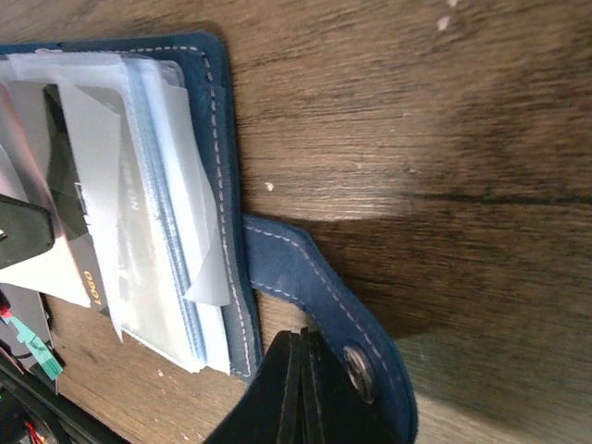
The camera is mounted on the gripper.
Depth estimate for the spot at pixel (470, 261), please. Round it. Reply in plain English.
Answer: Roughly 6cm.
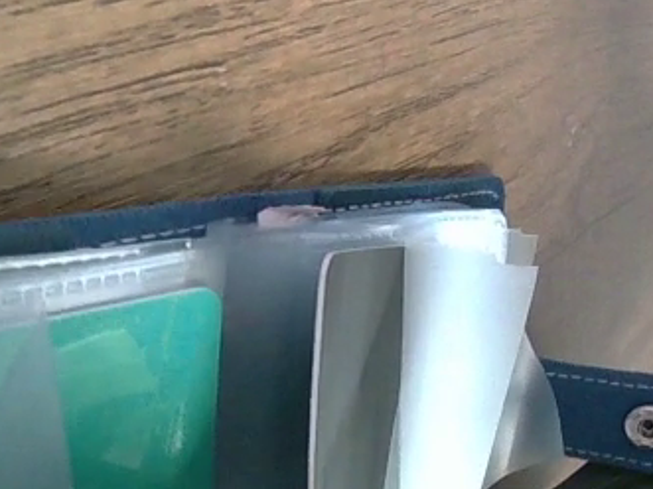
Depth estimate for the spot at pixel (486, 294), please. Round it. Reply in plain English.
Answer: Roughly 13cm.
